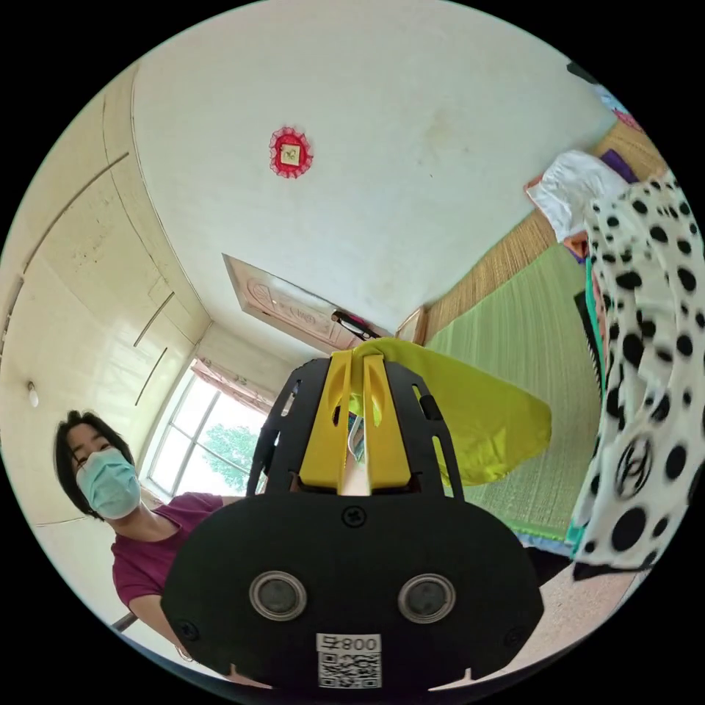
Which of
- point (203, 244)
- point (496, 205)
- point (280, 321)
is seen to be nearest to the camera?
point (496, 205)

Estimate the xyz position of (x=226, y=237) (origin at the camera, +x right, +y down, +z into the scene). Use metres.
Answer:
(-1.282, -1.190, 1.574)

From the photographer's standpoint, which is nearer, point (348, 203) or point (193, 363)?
point (348, 203)

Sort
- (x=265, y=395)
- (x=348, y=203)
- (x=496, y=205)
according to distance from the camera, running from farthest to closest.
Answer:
(x=265, y=395) → (x=348, y=203) → (x=496, y=205)

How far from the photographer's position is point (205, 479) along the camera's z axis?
3.129 m

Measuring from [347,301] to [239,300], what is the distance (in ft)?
5.955

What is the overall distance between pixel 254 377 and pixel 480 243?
13.240ft

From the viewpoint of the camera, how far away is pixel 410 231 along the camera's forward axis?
106.0cm

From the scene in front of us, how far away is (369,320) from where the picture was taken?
1997mm

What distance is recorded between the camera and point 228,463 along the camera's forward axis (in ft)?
11.064

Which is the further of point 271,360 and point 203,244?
point 271,360

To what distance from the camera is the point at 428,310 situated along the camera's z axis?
153.5 cm

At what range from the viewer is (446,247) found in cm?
104.8

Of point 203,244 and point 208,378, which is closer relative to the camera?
point 203,244

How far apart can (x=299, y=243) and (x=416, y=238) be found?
893 mm

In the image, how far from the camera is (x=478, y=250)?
0.971m

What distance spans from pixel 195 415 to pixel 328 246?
429.1 cm

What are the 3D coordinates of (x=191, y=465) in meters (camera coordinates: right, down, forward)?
(-3.469, 2.217, 3.119)

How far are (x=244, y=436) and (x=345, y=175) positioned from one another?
4.338 metres

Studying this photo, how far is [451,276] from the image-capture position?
1208 mm

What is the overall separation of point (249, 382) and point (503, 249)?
4.169m

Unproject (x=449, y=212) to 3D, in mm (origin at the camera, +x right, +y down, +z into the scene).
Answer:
(488, -775, 864)

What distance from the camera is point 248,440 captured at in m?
3.596
